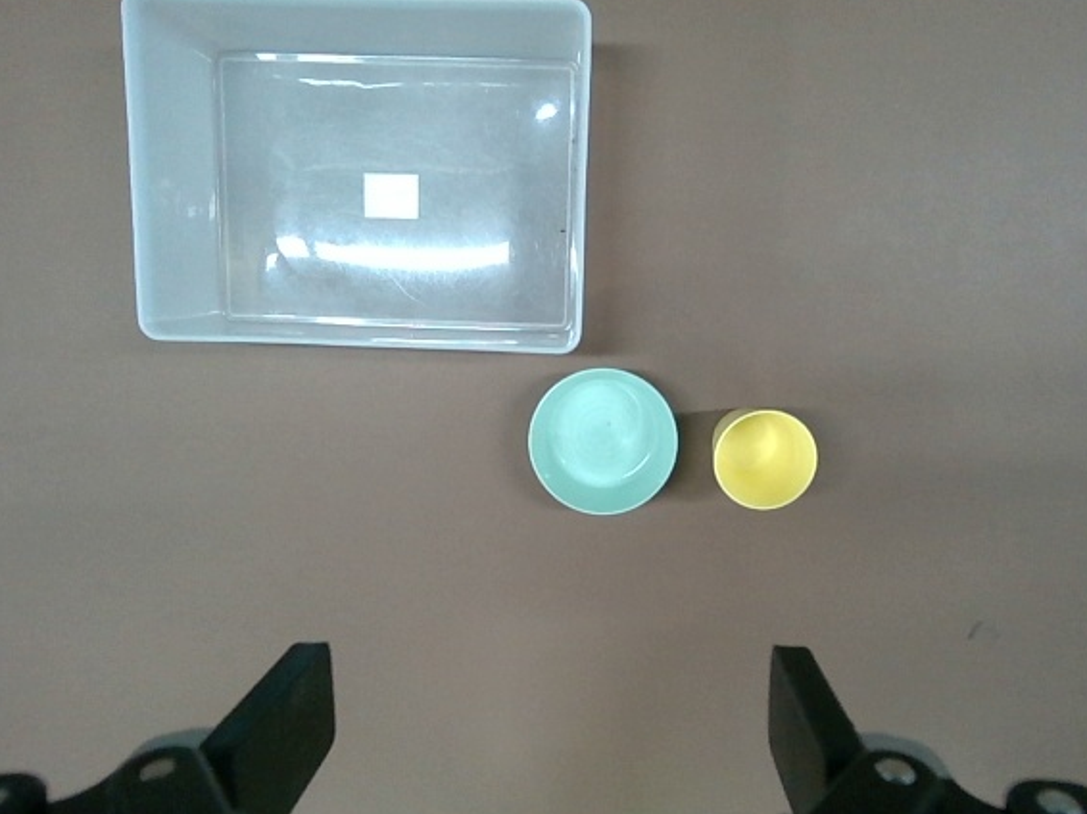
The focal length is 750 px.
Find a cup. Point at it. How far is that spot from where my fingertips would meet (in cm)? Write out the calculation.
Where the fingertips would meet: pixel (550, 690), depth ≈ 16.4 cm
Cup: pixel (765, 454), depth ≈ 59.2 cm
Ahead = object depth - fingertip depth = 59.2 - 16.4 = 42.8 cm
Right of the fingertips ≈ 14.4 cm
Down from the fingertips ≈ -2.7 cm
Straight-line distance = √(ahead² + right² + down²) = √(42.8² + 14.4² + (-2.7)²) = 45.2 cm
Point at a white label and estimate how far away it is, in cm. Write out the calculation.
Position in the image: (392, 194)
Opposite edges: (363, 195), (417, 195)
Size in pixels = 417 - 363 = 54 px
True size ≈ 4.5 cm
Depth = focal length × true size / size in pixels = 750 × 4.5 / 54 = 62.5 cm
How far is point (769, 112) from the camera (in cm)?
60.1
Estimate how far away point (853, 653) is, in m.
0.67
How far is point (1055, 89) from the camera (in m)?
0.60
